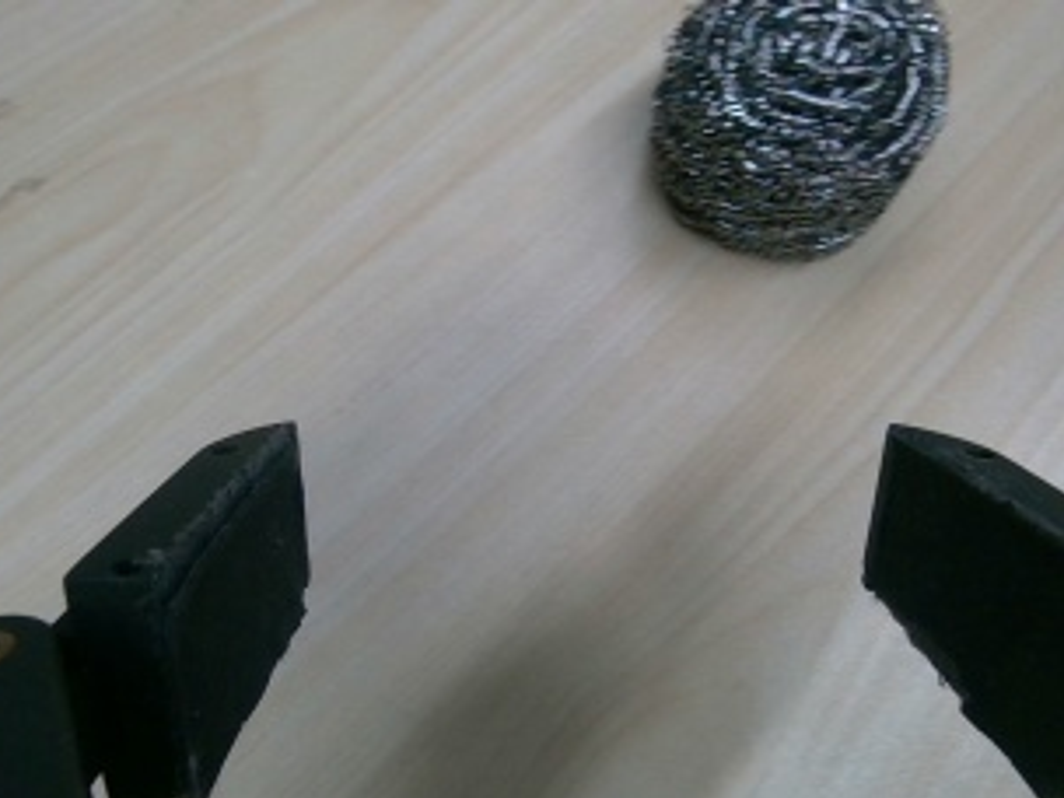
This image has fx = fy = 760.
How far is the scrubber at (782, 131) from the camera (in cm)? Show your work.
Physical size ≈ 5.5 cm
Endpoints: (652, 131), (936, 131)
Size in pixels = 936 - 652 = 284 px
Depth = focal length × physical size / size in pixels = 760 × 5.5 / 284 = 14.7 cm
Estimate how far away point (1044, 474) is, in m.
0.16
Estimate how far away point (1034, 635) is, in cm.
7.2
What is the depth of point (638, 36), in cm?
19.9
